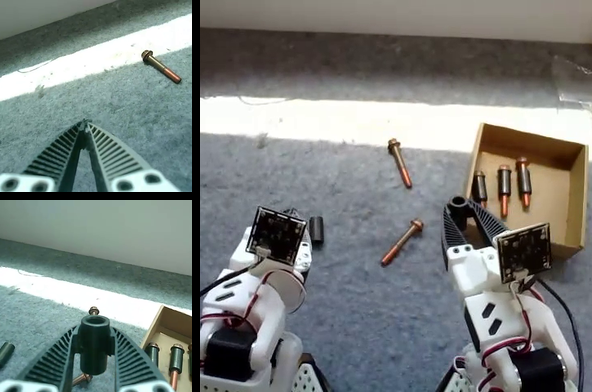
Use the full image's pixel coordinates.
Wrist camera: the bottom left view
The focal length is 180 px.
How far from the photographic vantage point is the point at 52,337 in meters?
0.314

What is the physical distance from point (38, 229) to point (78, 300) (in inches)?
11.70

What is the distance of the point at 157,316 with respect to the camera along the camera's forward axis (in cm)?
28.1

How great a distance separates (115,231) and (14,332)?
335 millimetres

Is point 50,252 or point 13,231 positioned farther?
point 13,231

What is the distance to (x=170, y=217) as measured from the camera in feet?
1.322

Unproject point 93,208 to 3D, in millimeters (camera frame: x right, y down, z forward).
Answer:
(-6, -218, 455)

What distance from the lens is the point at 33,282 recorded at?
43.2cm

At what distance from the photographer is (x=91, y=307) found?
1.149ft

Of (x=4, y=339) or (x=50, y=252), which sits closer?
(x=4, y=339)

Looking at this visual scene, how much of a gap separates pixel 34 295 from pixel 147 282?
264 mm

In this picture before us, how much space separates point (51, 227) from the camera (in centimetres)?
53.0

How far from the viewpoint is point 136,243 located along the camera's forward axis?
46.8cm

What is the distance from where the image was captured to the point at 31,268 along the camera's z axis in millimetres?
479

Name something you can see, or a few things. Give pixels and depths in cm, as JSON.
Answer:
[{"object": "dark sleeve", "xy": [94, 348], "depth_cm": 11.4}]

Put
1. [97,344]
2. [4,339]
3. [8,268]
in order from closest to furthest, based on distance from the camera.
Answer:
[97,344]
[4,339]
[8,268]

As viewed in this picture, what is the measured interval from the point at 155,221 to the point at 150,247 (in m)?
0.064

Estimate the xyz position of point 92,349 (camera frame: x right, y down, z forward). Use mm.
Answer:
(-2, 34, 115)
